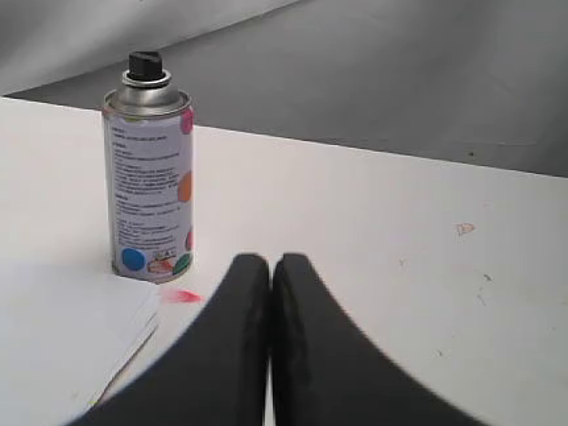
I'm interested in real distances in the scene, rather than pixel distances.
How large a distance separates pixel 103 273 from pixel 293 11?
0.639m

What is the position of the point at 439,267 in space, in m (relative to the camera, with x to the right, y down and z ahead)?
(0.127, 0.043, 0.543)

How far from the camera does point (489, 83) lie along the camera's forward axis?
1.001 meters

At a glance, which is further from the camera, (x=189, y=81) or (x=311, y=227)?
(x=189, y=81)

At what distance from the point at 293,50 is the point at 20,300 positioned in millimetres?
687

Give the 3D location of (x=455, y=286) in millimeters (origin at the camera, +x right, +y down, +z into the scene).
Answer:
(133, 57, 521)

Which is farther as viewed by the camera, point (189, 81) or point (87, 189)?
point (189, 81)

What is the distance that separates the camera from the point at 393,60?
101.7cm

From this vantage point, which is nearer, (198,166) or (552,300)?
(552,300)

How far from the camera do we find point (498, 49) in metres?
0.973

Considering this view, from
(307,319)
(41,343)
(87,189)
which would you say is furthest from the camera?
(87,189)

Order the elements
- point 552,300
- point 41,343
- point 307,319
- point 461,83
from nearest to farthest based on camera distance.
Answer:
point 307,319
point 41,343
point 552,300
point 461,83

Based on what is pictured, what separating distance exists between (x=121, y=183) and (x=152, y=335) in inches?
4.02

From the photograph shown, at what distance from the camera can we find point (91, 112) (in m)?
0.787

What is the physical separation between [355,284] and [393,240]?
80 millimetres

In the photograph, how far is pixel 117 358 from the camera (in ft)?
1.362

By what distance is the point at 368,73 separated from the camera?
40.74 inches

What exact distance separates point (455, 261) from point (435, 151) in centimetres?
55.3

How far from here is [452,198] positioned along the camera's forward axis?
65.3cm

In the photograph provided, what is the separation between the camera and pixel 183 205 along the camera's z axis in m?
0.461

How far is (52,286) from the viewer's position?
0.476 metres

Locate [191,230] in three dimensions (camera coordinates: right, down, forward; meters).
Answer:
(-0.069, 0.013, 0.486)

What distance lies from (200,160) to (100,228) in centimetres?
16.4
